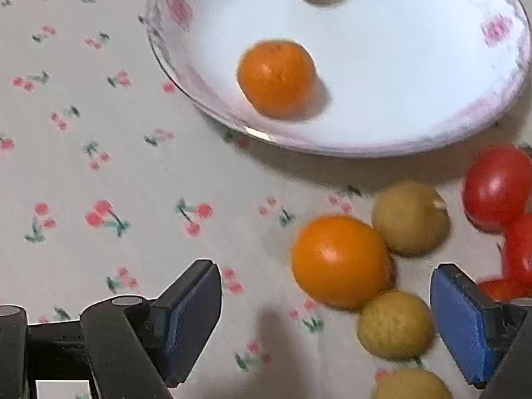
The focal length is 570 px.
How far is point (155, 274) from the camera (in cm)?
20.9
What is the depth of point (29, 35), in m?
0.280
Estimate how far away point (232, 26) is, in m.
0.284
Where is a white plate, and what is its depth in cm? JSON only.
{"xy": [425, 51], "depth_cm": 28.9}
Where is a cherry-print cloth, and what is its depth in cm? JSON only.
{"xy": [13, 150], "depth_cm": 23.3}
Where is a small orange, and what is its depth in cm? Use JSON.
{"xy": [341, 267], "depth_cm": 19.2}
